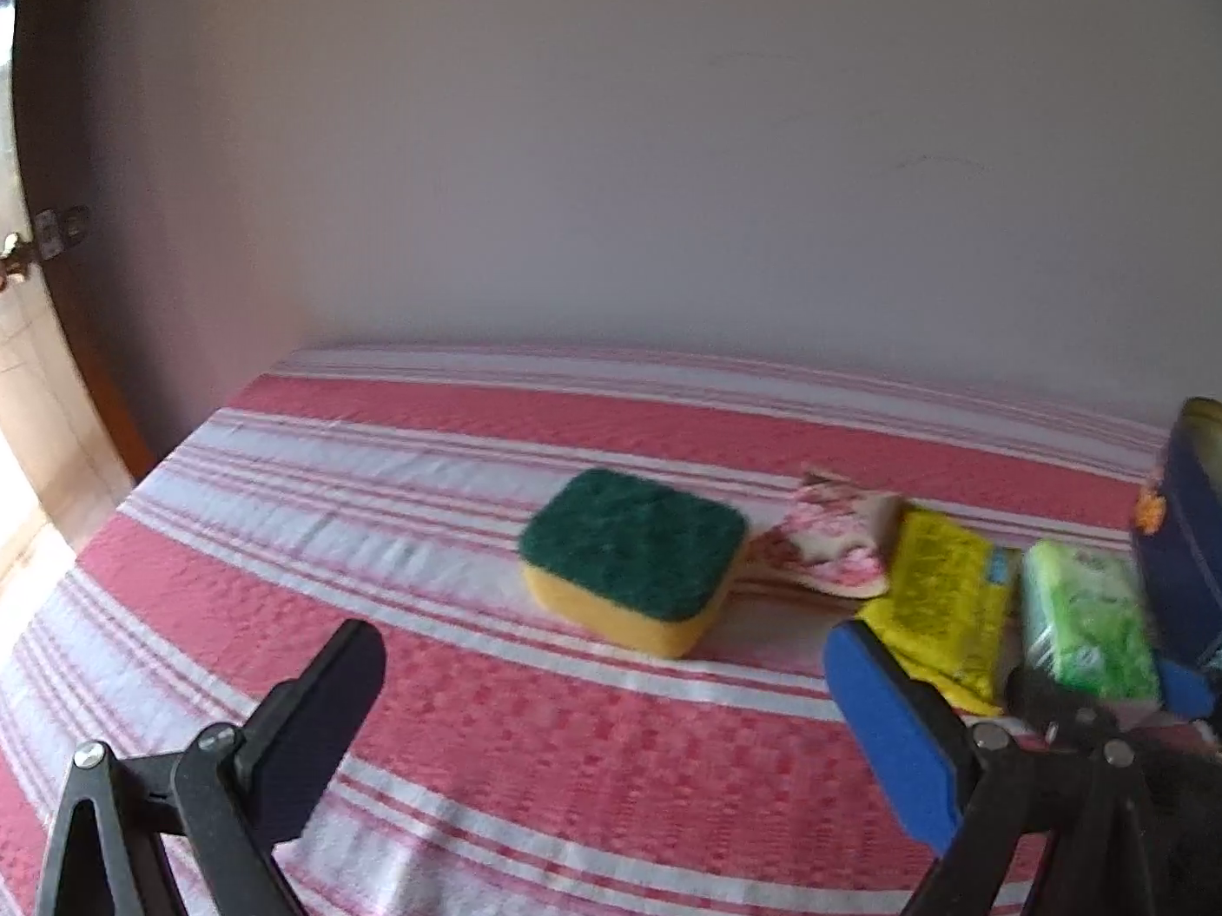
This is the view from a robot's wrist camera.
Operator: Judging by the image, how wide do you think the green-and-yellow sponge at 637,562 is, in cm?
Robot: That'd be about 7.7 centimeters.
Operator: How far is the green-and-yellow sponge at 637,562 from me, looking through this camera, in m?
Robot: 0.179 meters or so.
